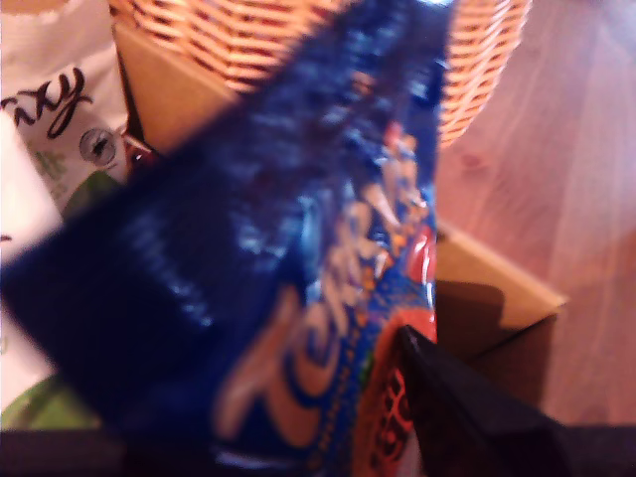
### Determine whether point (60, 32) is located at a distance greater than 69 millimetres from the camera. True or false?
True.

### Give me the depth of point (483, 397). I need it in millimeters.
89 millimetres.

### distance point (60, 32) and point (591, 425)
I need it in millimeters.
260 millimetres.

